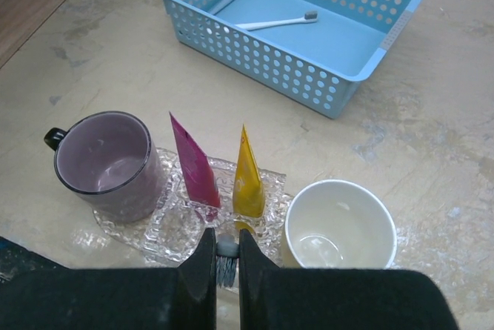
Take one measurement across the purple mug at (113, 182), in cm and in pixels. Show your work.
Real size ≈ 11.1 cm
Edges: (90, 116), (127, 221)
Size in pixels = sqrt((127 - 90)^2 + (221 - 116)^2) = 111 px
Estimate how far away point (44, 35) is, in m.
0.51
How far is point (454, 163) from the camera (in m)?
0.38
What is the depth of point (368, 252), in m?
0.26
